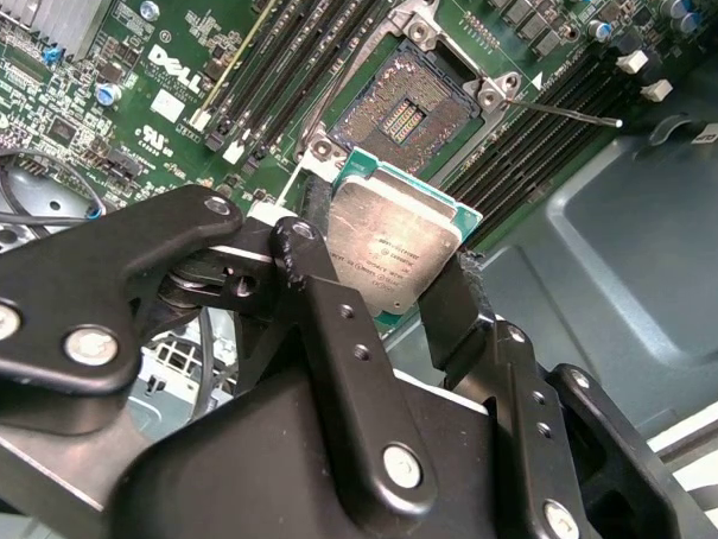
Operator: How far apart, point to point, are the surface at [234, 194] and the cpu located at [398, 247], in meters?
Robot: roughly 0.141 m
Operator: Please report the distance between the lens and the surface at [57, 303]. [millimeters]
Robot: Somewhere near 65 mm.
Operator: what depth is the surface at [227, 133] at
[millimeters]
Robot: 228 mm, roughly.
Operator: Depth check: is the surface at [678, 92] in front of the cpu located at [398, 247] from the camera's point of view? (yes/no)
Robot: no
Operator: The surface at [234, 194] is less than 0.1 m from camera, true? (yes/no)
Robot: no
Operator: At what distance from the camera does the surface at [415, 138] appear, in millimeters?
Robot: Depth: 238 mm.
